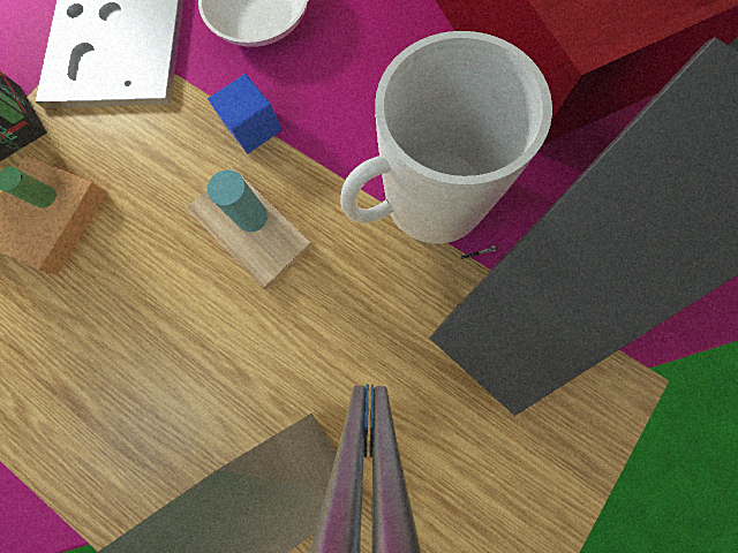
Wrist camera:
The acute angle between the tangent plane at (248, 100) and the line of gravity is 90°.
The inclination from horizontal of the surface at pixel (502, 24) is 90°.
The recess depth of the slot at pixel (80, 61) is 6 millimetres.
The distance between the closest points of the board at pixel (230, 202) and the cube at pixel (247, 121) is 18 millimetres.
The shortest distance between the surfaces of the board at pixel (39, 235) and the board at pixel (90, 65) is 56 millimetres.
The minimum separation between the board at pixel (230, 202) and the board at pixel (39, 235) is 75 millimetres.
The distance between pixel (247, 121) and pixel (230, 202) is 83 millimetres.
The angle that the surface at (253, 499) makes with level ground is 68°.
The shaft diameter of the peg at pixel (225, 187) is 25 millimetres.
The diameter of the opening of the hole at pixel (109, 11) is 21 millimetres.
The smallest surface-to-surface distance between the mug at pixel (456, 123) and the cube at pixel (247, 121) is 98 millimetres.
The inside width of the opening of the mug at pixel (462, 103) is 82 millimetres.
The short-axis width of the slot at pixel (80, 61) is 22 millimetres.
